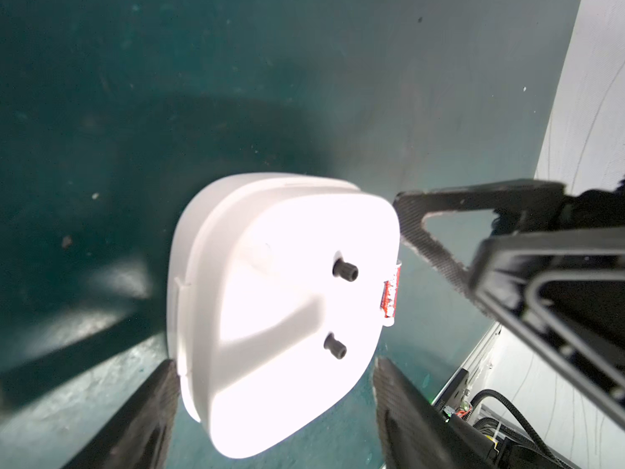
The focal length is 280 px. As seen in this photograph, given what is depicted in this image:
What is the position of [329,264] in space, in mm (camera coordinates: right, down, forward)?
(5, 10, 102)

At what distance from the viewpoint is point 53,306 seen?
7.3cm

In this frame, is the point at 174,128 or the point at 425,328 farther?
the point at 425,328

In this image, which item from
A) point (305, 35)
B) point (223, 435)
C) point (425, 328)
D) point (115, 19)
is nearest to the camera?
point (115, 19)

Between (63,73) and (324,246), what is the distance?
0.280 ft

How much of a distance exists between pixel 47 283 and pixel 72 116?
0.143ft

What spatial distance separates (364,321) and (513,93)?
30.7 cm

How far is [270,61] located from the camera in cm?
10.2

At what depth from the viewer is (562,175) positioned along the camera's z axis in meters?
0.505

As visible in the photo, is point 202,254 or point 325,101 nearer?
point 202,254

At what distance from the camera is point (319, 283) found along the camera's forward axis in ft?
0.332

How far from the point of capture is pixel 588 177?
488 mm

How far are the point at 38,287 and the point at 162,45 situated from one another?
0.073 m

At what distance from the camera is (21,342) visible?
69mm

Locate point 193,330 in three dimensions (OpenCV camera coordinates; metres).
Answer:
(-0.037, 0.028, 0.083)

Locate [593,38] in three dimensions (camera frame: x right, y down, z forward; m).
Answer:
(0.390, -0.259, 0.437)

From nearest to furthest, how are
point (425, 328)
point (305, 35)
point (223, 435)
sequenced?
point (223, 435) < point (305, 35) < point (425, 328)

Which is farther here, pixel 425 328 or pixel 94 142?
pixel 425 328

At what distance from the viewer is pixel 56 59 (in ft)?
0.191

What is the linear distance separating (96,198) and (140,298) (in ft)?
0.116

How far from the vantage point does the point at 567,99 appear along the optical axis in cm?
46.9

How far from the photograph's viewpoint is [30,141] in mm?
59

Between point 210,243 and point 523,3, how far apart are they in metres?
0.342
